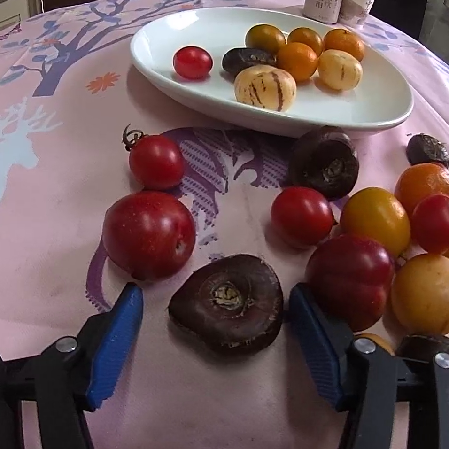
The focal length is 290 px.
### If the gripper drifted off the dark brown fruit at [228, 303] and ended up over the small red tomato at [437, 216], which way did it drift, left or right?
[A] right
[B] left
[A] right

### After trading the spots of the small red tomato at [437, 216] and the dark brown fruit at [228, 303], which way would the dark brown fruit at [228, 303] have moved in the picture, left or right?
[A] right
[B] left
[A] right

